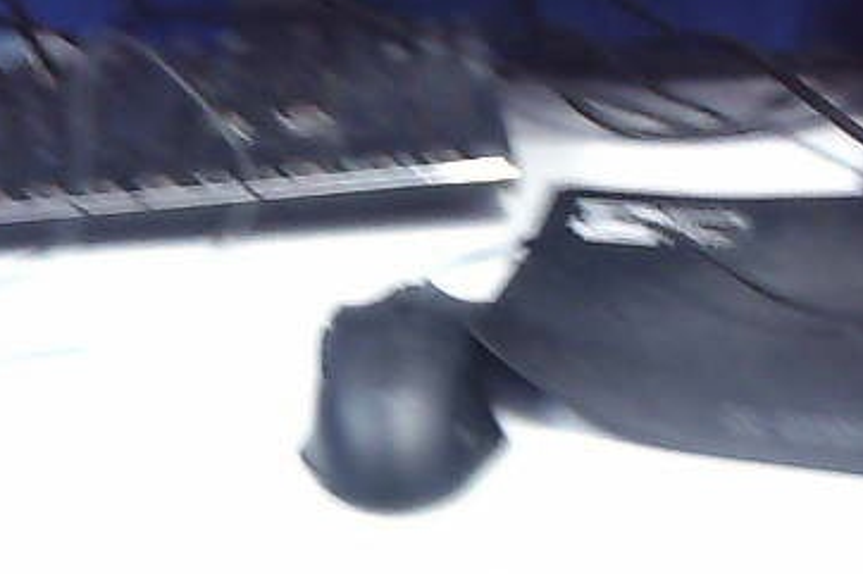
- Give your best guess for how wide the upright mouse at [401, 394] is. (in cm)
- 5.5 cm.
